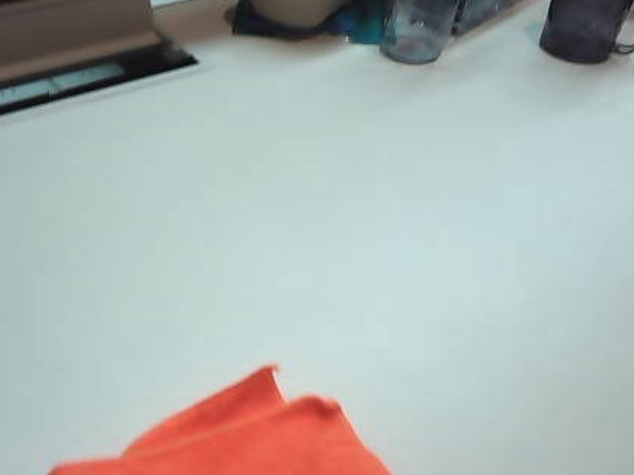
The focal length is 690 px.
Prompt: How far does the camera sit from point column 567, row 227?
Response: 20.8 inches

Prompt: I need to know if point column 555, row 166 is closer than 10 inches to the camera. True or false?
Response: false

Prompt: Okay, point column 454, row 380 versus point column 475, row 74: which one's closer to the camera?
Response: point column 454, row 380

Prompt: Calculate the distance from point column 454, row 380 to point column 581, row 461.
Response: 3.0 inches

